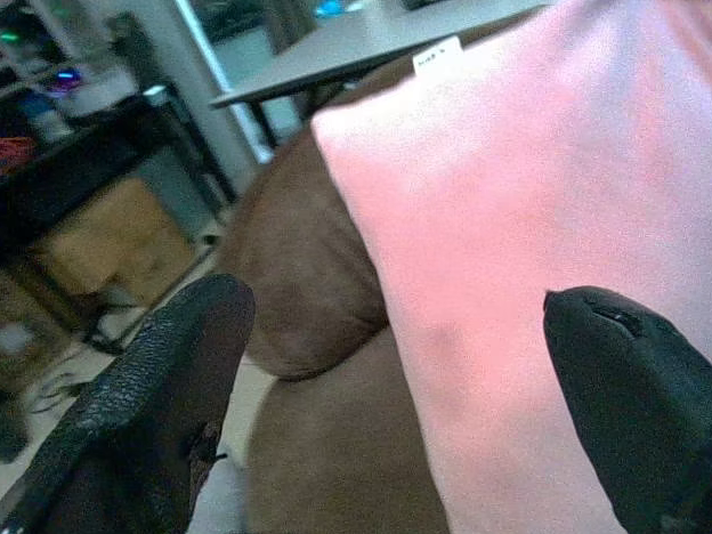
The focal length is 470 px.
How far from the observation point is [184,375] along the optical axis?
0.227ft

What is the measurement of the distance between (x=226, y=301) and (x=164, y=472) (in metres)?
0.03

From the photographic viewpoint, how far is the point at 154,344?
0.07 metres

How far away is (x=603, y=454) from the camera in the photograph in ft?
0.27

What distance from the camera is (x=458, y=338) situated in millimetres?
225

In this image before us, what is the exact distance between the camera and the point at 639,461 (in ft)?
0.24

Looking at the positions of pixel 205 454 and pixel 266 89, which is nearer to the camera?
pixel 205 454

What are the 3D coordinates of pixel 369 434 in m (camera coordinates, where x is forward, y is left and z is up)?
(0.576, -0.016, -0.208)

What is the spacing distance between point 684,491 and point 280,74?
103.1 centimetres

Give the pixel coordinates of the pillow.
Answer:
(536, 252)

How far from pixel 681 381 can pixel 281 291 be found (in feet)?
1.99

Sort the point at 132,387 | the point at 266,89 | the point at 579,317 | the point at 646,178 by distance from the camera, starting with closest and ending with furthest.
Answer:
the point at 132,387, the point at 579,317, the point at 646,178, the point at 266,89

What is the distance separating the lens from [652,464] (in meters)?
0.07

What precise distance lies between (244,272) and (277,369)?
161mm

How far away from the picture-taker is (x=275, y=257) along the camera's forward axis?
0.65 metres

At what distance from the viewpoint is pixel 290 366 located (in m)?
0.70

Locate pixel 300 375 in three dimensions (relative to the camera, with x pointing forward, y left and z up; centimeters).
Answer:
(71.5, 8.5, -16.8)

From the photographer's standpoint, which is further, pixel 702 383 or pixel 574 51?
pixel 574 51
